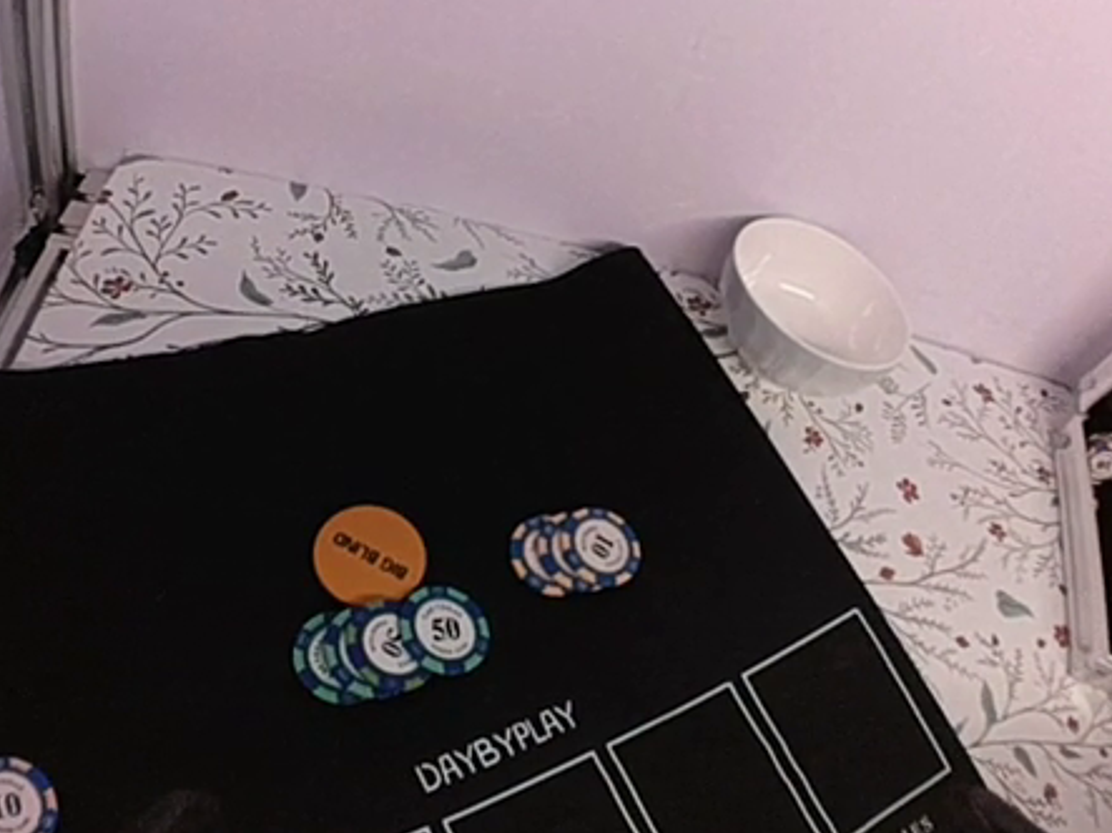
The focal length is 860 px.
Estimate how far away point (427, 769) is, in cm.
31.4
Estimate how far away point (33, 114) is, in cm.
39.8
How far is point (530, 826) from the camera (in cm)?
31.1
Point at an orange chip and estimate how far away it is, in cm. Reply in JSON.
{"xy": [370, 553], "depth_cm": 35.7}
